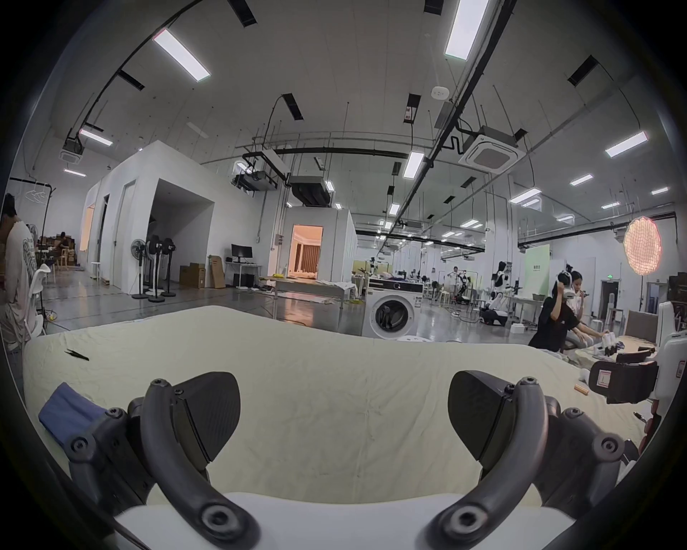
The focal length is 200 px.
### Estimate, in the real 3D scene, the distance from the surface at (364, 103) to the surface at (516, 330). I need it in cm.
647.5

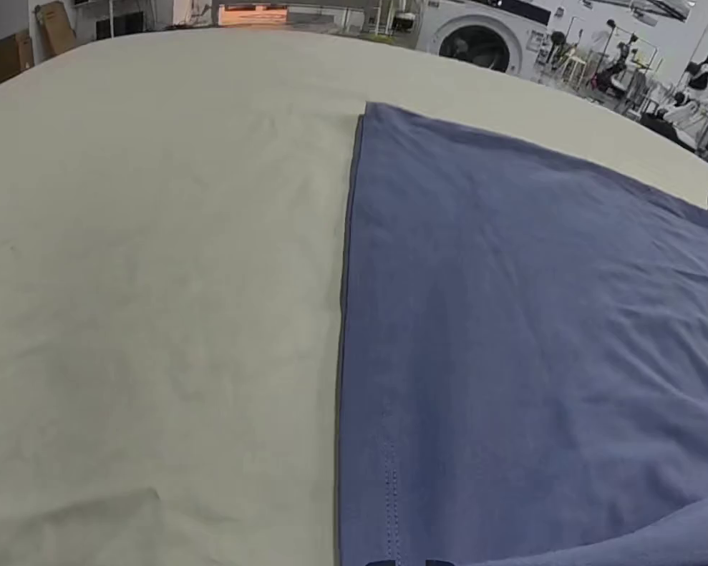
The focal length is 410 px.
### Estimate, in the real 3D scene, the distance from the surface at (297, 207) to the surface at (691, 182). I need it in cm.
71.1

